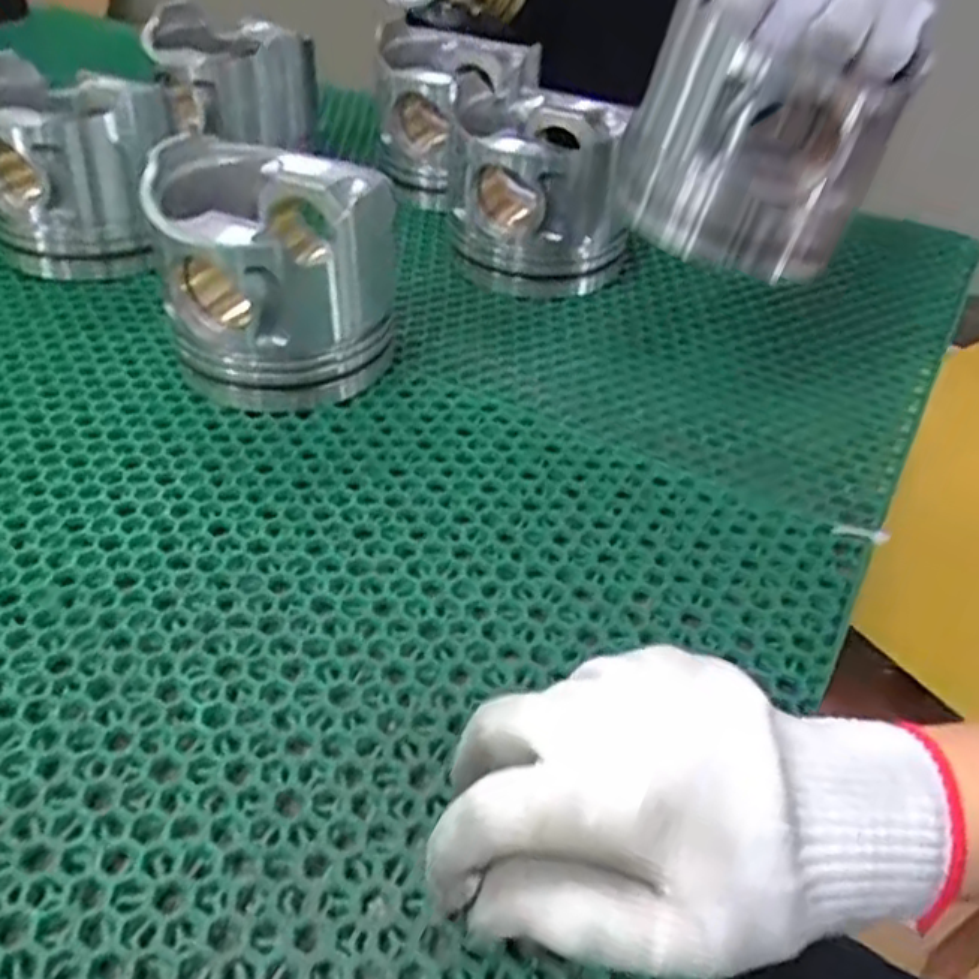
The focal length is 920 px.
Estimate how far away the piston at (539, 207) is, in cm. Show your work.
Edge pixels: (539, 90), (539, 298)
Real size ≈ 12.9 cm
Size in pixels = 298 - 90 = 208 px
Depth = focal length * real size / size in pixels = 920 * 12.9 / 208 = 57.1 cm
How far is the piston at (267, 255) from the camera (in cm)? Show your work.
Edge pixels: (262, 145), (262, 413)
Real size ≈ 13.3 cm
Size in pixels = 413 - 145 = 268 px
Depth = focal length * real size / size in pixels = 920 * 13.3 / 268 = 45.7 cm
